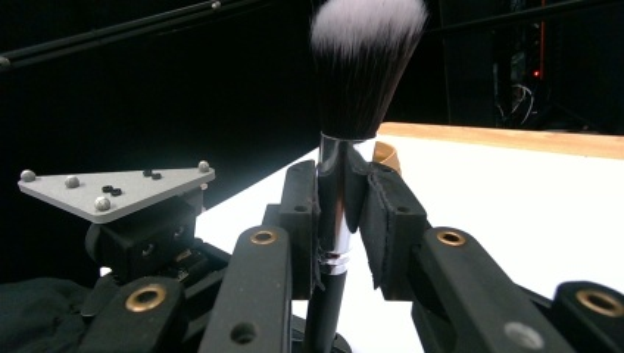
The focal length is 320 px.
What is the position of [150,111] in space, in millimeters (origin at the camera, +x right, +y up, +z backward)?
(-466, 194, -928)

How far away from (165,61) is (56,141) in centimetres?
35.9

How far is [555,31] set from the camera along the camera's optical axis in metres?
1.502

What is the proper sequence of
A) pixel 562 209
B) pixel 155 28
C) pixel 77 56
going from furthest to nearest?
1. pixel 155 28
2. pixel 77 56
3. pixel 562 209

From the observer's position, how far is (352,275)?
11.69 inches

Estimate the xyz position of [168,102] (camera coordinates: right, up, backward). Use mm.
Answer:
(-423, 224, -948)

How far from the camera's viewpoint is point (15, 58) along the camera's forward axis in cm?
75.6

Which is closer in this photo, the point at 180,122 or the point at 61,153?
the point at 61,153

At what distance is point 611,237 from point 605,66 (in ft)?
4.830

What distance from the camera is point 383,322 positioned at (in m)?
0.242

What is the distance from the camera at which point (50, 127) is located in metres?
0.813

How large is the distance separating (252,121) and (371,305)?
0.924 metres

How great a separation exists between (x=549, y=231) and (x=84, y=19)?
1072mm

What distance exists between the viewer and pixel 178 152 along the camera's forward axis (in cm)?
98.8

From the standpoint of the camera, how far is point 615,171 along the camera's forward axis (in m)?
0.311

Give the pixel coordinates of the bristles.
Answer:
(361, 62)

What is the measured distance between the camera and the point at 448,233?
2.74 inches
